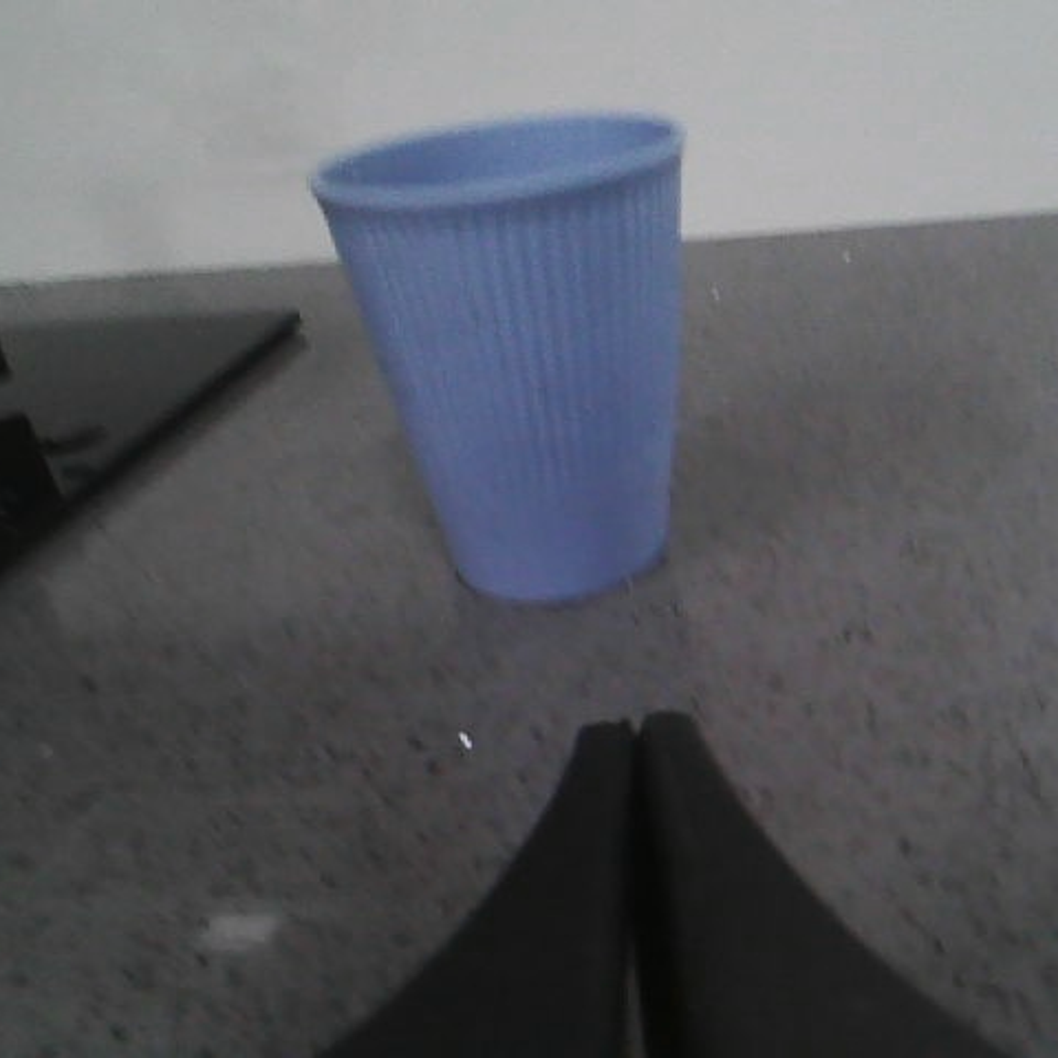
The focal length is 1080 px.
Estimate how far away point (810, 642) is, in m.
0.245
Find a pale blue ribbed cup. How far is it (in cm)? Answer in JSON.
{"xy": [510, 247], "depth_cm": 21.0}
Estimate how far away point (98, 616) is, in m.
0.286
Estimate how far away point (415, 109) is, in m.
0.538
